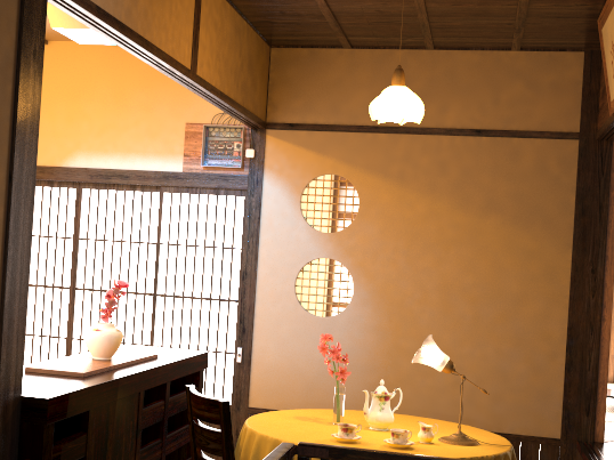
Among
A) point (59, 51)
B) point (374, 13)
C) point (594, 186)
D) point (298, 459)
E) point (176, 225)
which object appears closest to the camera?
point (298, 459)

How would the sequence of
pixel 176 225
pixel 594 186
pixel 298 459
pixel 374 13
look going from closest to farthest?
pixel 298 459 → pixel 374 13 → pixel 594 186 → pixel 176 225

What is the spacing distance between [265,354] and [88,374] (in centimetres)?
311

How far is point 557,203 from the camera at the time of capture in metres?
6.95

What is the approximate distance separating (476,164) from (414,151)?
0.43 metres

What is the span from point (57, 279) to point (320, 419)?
5.14m

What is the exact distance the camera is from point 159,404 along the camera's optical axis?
4867 millimetres

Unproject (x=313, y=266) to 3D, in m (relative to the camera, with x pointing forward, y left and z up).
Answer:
(10.31, -0.06, -0.37)

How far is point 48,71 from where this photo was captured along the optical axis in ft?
24.9

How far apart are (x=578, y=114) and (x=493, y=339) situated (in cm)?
161

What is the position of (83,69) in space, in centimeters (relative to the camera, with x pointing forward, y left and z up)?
(756, 168, 122)

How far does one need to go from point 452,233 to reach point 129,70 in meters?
2.66

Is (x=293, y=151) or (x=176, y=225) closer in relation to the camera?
(x=293, y=151)

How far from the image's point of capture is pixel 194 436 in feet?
13.9

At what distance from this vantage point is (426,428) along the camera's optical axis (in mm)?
4812

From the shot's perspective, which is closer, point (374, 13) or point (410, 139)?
point (374, 13)

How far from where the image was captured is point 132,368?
461 cm

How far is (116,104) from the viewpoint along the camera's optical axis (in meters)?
7.50

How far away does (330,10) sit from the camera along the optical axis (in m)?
6.17

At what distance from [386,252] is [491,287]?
75 centimetres

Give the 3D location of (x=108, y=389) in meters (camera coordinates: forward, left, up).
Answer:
(4.11, 0.82, -0.66)

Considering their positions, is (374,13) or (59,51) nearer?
(374,13)

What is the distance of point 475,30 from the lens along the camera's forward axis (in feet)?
21.5
